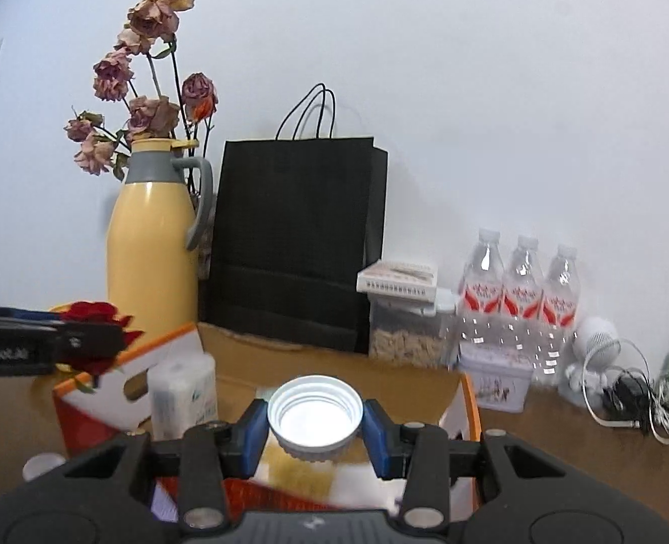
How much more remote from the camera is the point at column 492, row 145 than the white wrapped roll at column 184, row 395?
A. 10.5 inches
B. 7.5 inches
A
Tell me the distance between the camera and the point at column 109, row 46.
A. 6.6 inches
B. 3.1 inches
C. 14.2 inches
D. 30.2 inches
D
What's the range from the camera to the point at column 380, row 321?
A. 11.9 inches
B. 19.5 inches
B
